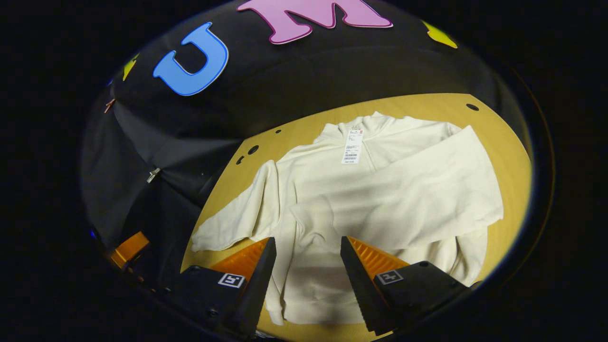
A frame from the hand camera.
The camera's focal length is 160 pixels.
Estimate the camera's range to the spot at pixel column 369, row 210. (in cm) Roughly is fine. Format: JSON
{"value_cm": 21}
Estimate the camera's range to the spot at pixel column 362, row 99. (in cm) Roughly is fine. Format: JSON
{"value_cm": 45}
Estimate the camera's range to the spot at pixel column 326, row 126. (in cm) Roughly is fine. Format: JSON
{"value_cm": 44}
Estimate the camera's range to the spot at pixel column 332, row 214. (in cm) Roughly is fine. Format: JSON
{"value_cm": 24}
Estimate the camera's range to the spot at pixel column 420, row 212. (in cm) Roughly is fine. Format: JSON
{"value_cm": 16}
Estimate the camera's range to the spot at pixel column 237, row 190. (in cm) Roughly is fine. Format: JSON
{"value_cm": 44}
Depth estimate for the spot at pixel column 351, row 173, please. (in cm) Roughly is fine. Format: JSON
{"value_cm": 29}
